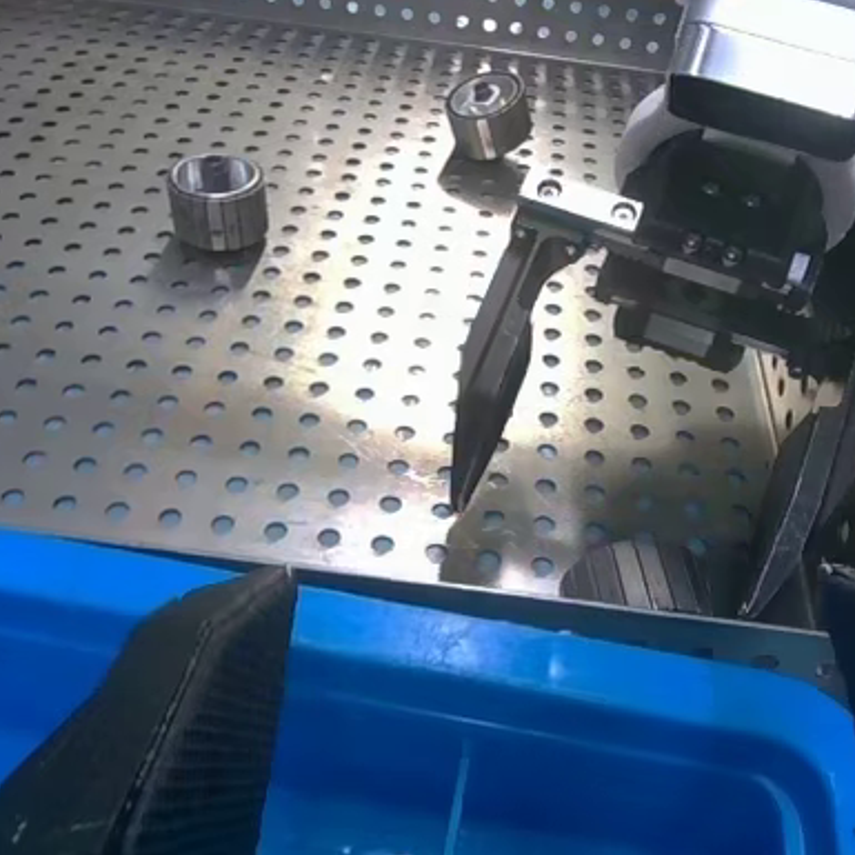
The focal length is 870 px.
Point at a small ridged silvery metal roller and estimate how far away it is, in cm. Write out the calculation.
Location: (218, 192)
Opposite edges: (172, 206), (265, 199)
Apparent span = sqrt((265 - 172)^2 + (206 - 199)^2) = 93 px
Actual span ≈ 3.5 cm
Depth = focal length * actual span / apparent span = 870 * 3.5 / 93 = 32.7 cm
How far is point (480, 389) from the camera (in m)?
0.240
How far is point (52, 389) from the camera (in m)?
0.282
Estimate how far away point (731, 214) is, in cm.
21.0
